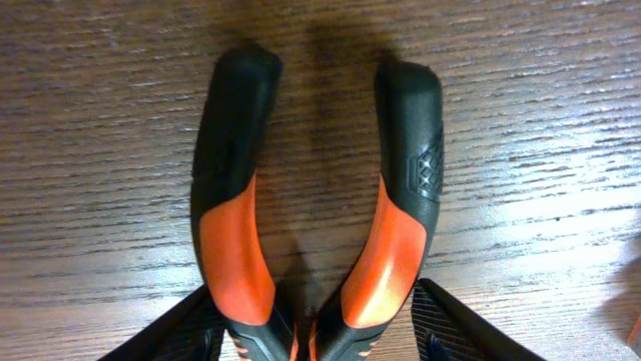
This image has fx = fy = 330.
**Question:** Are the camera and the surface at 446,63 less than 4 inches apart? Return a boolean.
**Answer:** True

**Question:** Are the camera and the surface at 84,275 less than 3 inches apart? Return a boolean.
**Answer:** False

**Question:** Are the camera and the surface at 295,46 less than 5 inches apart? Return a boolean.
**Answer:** True

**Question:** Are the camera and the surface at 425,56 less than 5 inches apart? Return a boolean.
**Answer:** True

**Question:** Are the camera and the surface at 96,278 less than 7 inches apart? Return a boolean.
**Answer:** True

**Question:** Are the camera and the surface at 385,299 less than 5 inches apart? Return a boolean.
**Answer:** True

